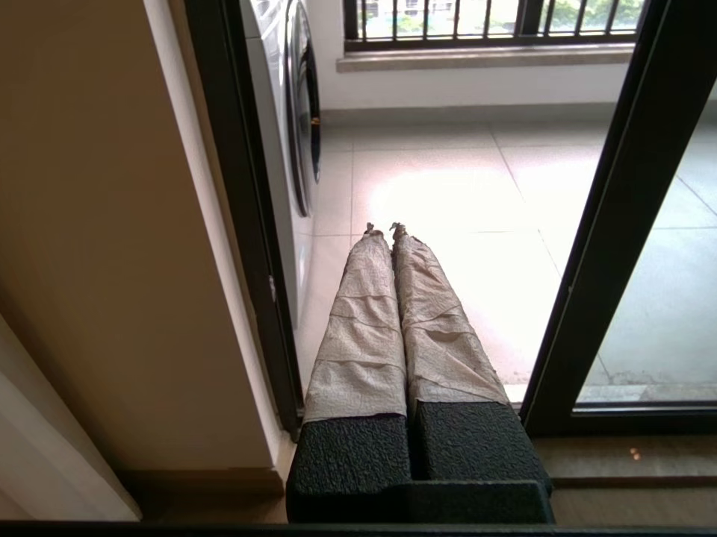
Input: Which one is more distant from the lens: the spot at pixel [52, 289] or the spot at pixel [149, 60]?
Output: the spot at pixel [52, 289]
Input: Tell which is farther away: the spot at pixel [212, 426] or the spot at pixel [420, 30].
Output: the spot at pixel [420, 30]
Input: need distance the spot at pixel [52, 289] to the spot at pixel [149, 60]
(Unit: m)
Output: 0.302 m
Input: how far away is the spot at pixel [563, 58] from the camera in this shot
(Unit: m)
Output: 2.027 m
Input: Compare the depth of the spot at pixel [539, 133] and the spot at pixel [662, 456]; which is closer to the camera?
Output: the spot at pixel [662, 456]
